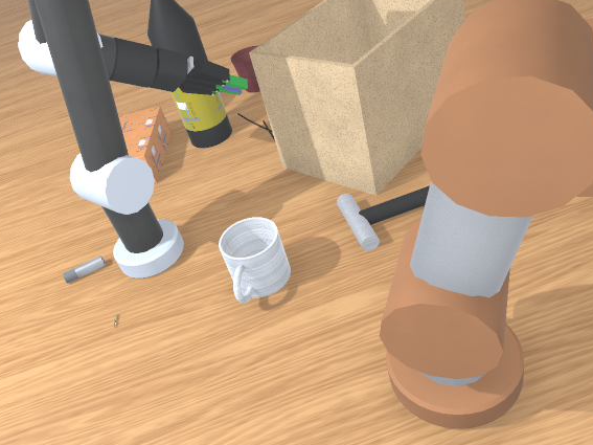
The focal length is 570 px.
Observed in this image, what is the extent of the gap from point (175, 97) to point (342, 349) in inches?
24.33

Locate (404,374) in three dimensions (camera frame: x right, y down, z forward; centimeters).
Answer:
(11.4, 16.1, 60.6)

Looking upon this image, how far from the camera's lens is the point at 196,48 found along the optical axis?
1.022 m

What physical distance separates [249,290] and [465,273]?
1.199 feet

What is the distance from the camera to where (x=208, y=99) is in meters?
1.077

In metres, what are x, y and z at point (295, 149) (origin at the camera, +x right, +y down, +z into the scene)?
(-0.002, -0.123, 0.960)

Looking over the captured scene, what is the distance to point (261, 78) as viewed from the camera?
898mm

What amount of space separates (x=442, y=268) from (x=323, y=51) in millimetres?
627

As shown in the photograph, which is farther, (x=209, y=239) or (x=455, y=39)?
(x=209, y=239)

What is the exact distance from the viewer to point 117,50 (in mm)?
829

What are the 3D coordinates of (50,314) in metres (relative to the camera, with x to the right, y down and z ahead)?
(-0.375, 0.140, 0.861)

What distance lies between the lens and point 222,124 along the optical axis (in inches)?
44.09

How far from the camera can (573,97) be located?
1.069 feet

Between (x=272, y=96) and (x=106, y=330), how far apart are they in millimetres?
437

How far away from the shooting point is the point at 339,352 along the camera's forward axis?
68.9 centimetres

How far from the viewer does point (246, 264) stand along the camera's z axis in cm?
74.7

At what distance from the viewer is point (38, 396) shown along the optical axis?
744mm

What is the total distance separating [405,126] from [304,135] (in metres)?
0.160

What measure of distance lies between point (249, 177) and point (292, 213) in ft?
0.479
